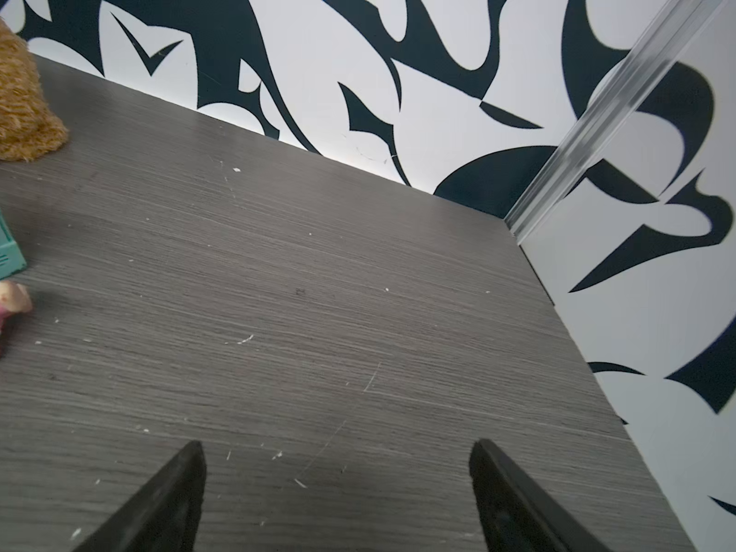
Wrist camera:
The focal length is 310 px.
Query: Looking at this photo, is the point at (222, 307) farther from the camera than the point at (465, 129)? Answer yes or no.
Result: no
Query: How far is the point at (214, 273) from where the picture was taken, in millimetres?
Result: about 233 mm
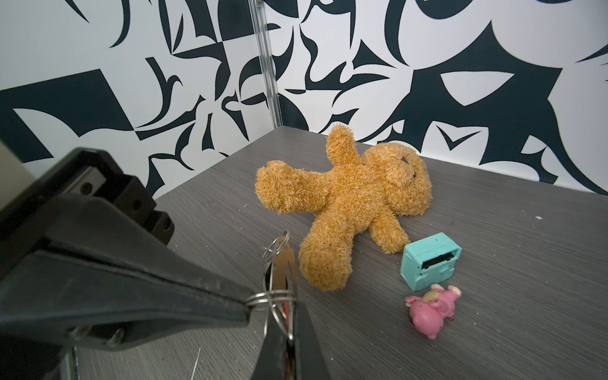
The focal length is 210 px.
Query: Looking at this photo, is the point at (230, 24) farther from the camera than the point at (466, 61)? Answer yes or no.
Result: yes
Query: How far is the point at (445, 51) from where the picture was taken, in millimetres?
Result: about 447 mm
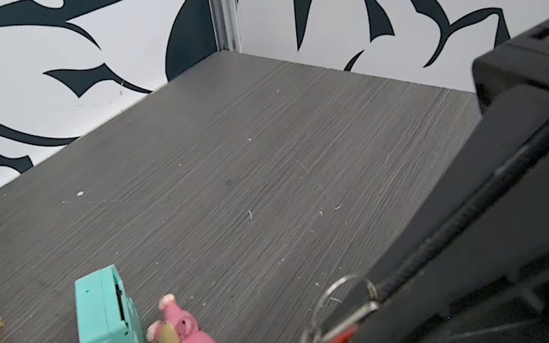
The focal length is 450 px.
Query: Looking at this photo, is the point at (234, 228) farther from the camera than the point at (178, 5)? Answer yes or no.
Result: no
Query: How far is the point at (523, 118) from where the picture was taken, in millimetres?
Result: about 102 mm
